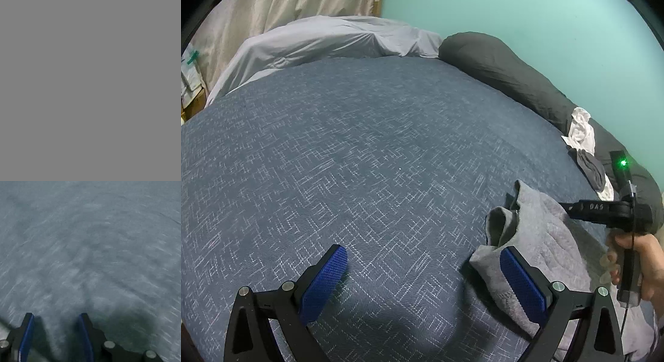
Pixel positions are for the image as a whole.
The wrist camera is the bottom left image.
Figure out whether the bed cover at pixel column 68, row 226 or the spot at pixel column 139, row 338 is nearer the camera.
the spot at pixel column 139, row 338

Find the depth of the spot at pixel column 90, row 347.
8 cm

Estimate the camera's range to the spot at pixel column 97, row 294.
14 cm

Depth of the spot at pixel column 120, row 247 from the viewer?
16 cm

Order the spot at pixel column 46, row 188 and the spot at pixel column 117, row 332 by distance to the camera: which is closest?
the spot at pixel column 117, row 332

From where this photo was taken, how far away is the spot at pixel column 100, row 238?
17 cm

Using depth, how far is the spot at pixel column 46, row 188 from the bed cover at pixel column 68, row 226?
12 cm

